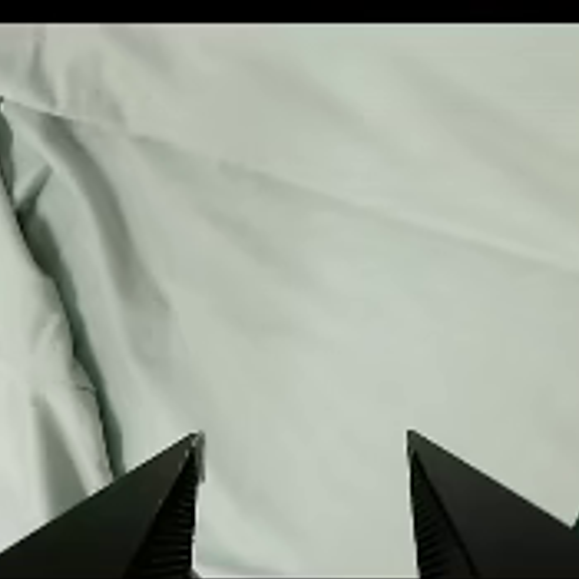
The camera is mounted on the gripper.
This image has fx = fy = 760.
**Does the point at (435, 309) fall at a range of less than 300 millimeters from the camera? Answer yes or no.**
No.

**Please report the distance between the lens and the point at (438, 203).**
Approx. 365 millimeters.

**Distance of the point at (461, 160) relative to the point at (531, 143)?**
Approx. 31 millimeters.

